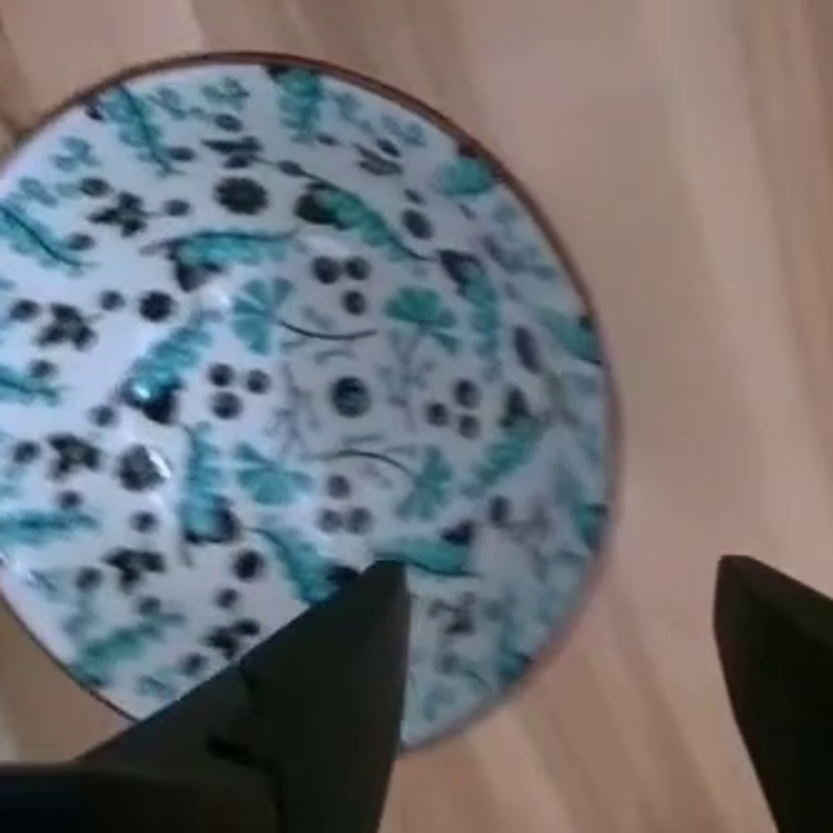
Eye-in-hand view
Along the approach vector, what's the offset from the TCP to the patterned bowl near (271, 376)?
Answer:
roughly 86 millimetres
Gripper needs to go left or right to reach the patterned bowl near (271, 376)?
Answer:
left
